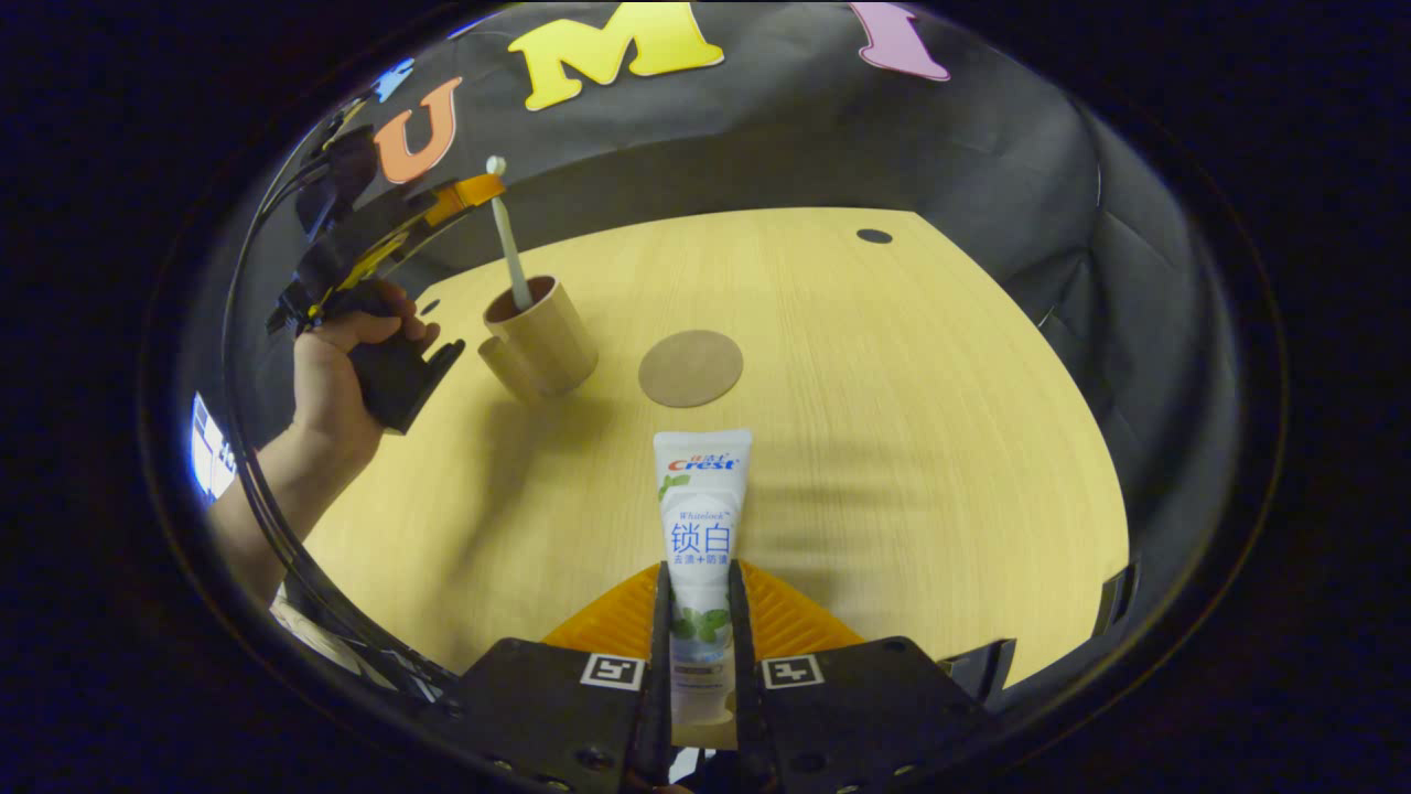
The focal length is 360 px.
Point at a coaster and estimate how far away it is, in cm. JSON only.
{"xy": [692, 362], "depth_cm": 33.4}
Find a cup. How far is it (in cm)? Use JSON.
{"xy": [541, 351], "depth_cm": 29.3}
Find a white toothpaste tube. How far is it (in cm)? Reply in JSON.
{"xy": [692, 519], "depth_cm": 14.8}
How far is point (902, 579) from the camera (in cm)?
19.6
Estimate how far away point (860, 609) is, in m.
0.192
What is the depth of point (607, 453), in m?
0.293
